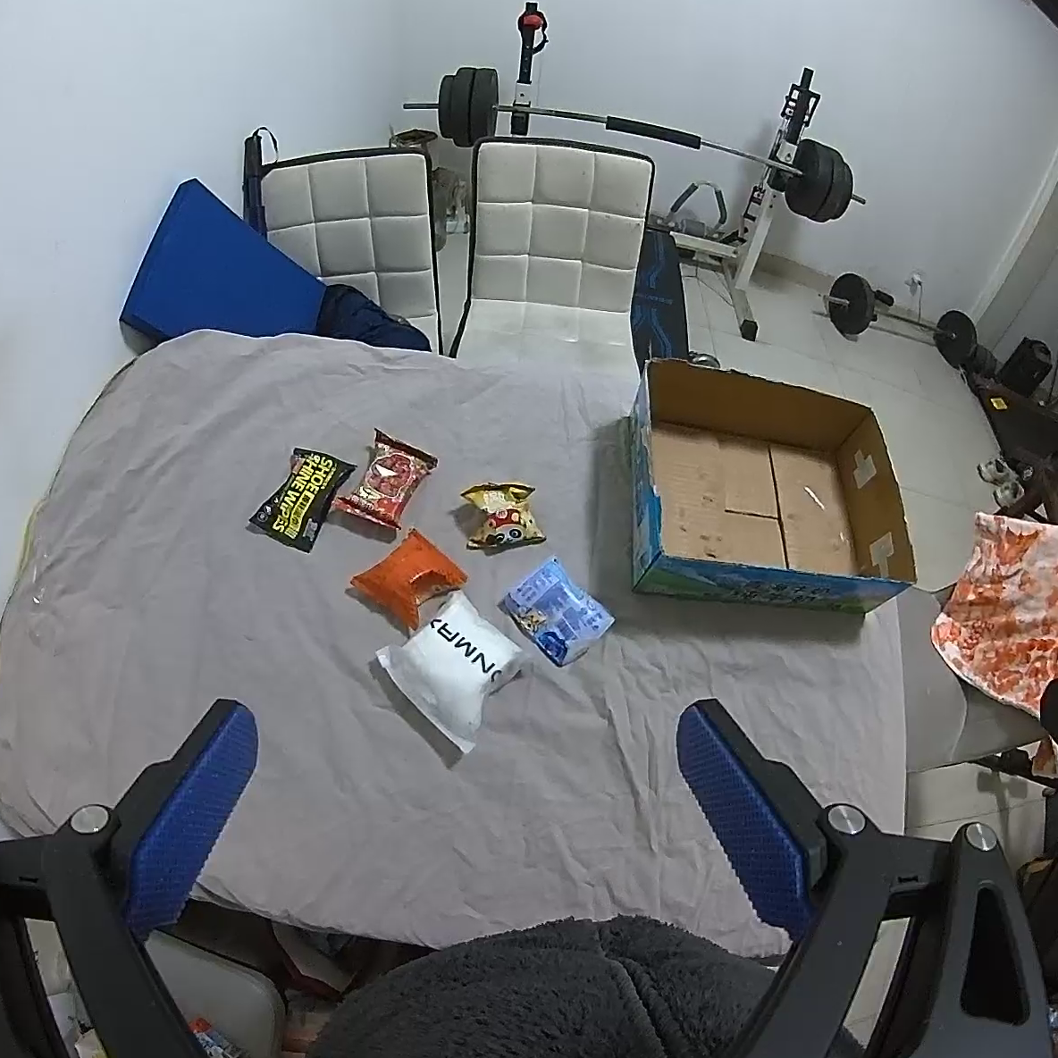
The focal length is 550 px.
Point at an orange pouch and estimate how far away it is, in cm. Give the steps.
Position in the image: (409, 577)
Opposite edges: (379, 608), (441, 551)
Size in pixels = sqrt((441 - 379)**2 + (608 - 551)**2) = 84 px
Actual size ~ 8.5 cm
Distance from the camera = focal length * actual size / size in pixels = 550 * 8.5 / 84 = 55.7 cm
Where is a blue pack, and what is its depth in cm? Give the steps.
Position in the image: (557, 625)
Opposite edges: (523, 578), (588, 646)
Size in pixels = sqrt((588 - 523)**2 + (646 - 578)**2) = 94 px
Actual size ~ 9.1 cm
Distance from the camera = focal length * actual size / size in pixels = 550 * 9.1 / 94 = 53.2 cm
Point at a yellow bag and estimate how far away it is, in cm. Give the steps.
Position in the image: (501, 517)
Opposite edges: (499, 483), (507, 547)
Size in pixels = sqrt((507 - 499)**2 + (547 - 483)**2) = 64 px
Actual size ~ 6.9 cm
Distance from the camera = focal length * actual size / size in pixels = 550 * 6.9 / 64 = 59.3 cm
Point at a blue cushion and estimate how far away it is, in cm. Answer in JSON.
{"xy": [211, 263], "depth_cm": 78.8}
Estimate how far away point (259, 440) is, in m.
0.64
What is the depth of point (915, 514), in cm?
144.3
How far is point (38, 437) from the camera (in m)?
0.57
